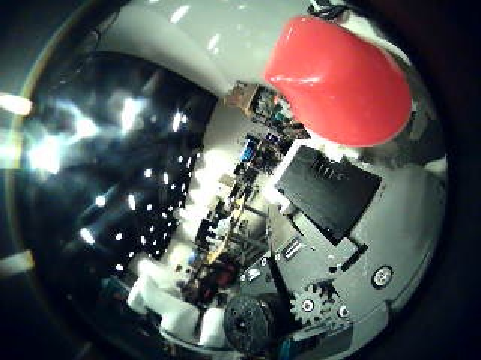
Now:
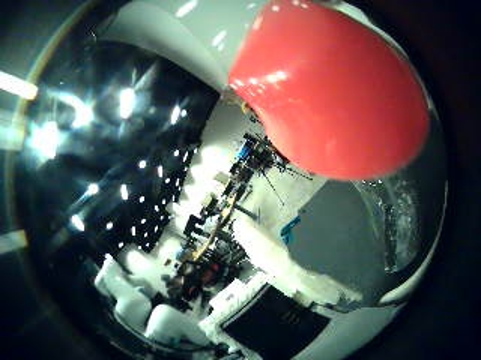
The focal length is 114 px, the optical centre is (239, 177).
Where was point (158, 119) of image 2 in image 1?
[160, 126]
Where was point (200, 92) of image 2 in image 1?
[200, 97]
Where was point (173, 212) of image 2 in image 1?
[180, 217]
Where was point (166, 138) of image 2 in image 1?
[169, 144]
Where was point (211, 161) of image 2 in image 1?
[214, 164]
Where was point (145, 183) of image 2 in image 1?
[151, 191]
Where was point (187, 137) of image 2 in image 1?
[189, 142]
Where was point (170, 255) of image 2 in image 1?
[181, 261]
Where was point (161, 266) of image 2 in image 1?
[172, 272]
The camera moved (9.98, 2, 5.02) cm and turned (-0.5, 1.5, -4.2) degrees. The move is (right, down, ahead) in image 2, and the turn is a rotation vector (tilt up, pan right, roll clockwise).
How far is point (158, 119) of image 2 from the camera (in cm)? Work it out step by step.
In image 1: (160, 126)
Lens distortion: too large to triangulate
Estimated depth ≈ 315.9 cm
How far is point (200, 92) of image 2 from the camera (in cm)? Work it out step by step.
In image 1: (200, 97)
Lens distortion: too large to triangulate
Estimated depth ≈ 412.1 cm
